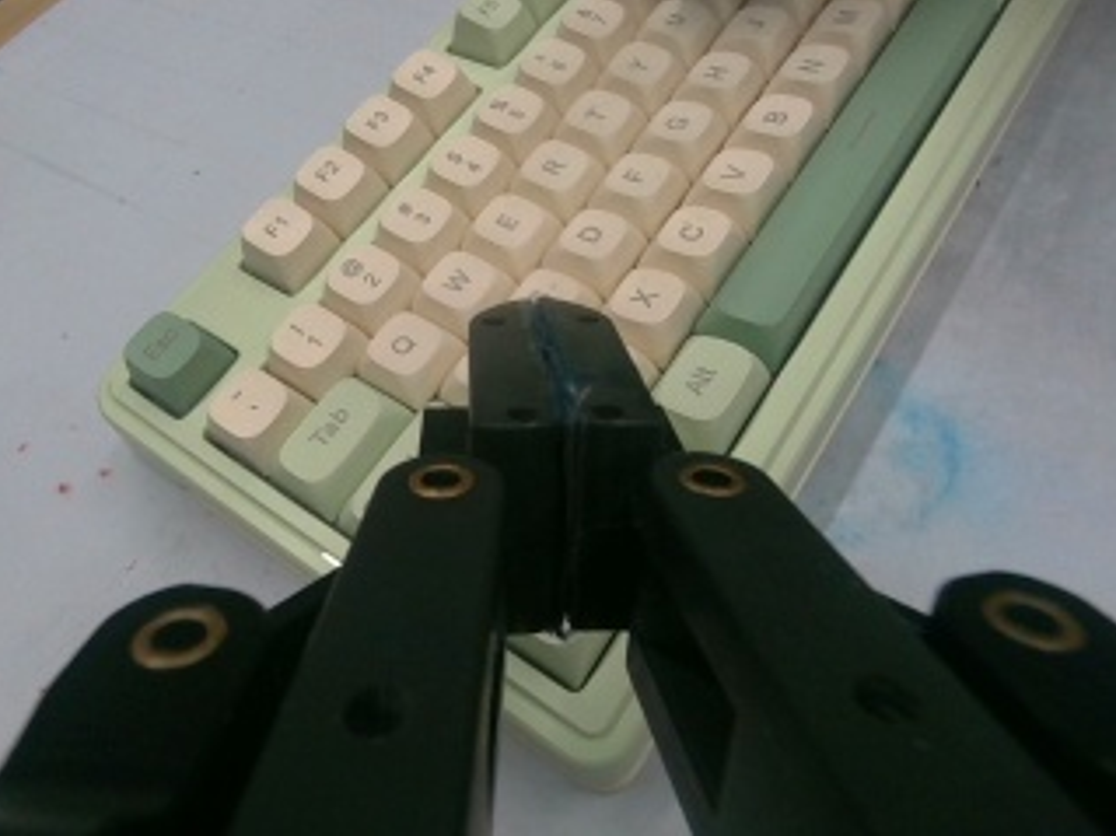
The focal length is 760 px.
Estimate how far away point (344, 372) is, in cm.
16.1
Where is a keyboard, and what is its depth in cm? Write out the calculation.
Pixel: (627, 169)
Opposite edges: (138, 331), (972, 182)
Apparent size = sqrt((972 - 138)^2 + (331 - 182)^2) = 847 px
True size ≈ 18.7 cm
Distance from the camera = focal length * true size / apparent size = 760 * 18.7 / 847 = 16.8 cm
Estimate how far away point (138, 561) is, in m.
0.184
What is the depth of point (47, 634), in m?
0.179
